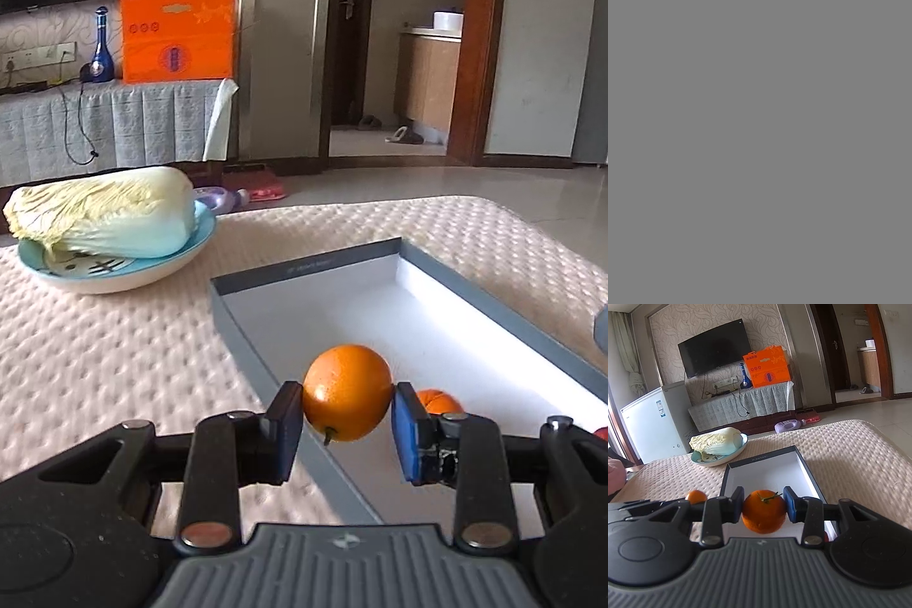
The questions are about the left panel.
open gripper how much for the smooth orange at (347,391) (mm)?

approximately 28 millimeters

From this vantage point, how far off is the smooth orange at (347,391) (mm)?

approximately 139 millimeters

